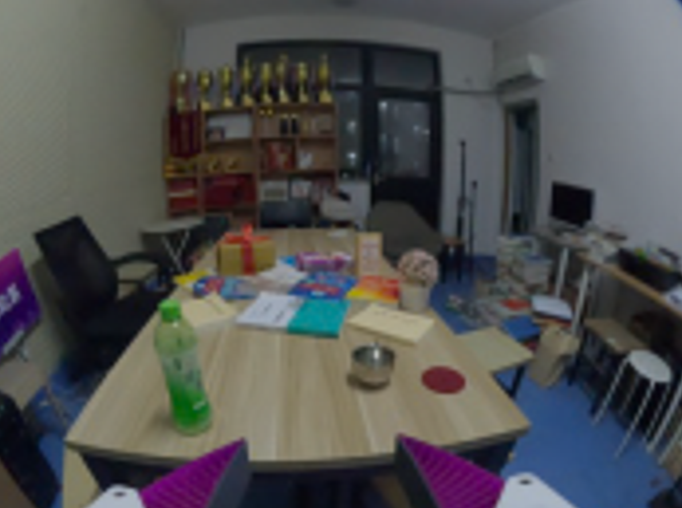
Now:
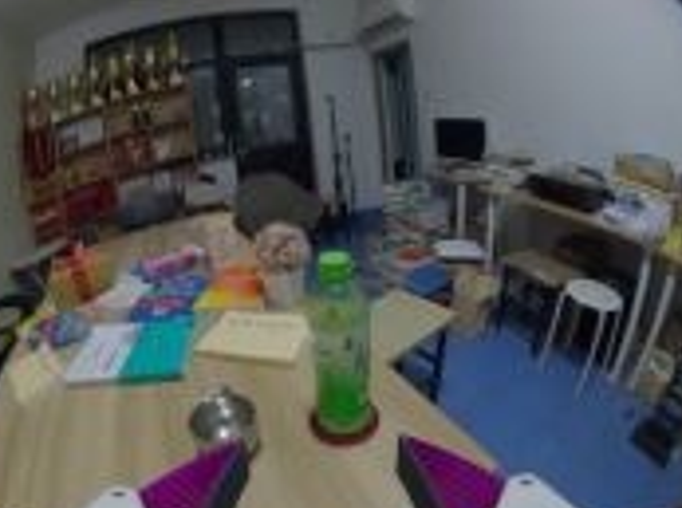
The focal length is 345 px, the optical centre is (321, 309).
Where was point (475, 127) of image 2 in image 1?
[584, 196]
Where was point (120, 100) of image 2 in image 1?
[270, 105]
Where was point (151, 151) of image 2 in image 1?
[295, 159]
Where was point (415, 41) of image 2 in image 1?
[544, 102]
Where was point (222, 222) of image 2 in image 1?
[373, 239]
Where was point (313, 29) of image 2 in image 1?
[453, 73]
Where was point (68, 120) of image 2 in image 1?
[218, 111]
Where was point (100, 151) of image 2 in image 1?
[246, 148]
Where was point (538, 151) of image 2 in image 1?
[631, 229]
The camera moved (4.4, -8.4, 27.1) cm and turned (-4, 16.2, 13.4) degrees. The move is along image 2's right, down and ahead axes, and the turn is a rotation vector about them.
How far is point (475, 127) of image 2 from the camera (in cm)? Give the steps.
Match in image 1: (584, 196)
Lens distortion: too large to triangulate
Estimated depth ~ 214.0 cm
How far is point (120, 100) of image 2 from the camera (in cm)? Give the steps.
Match in image 1: (270, 105)
Lens distortion: too large to triangulate
Estimated depth ~ 222.8 cm
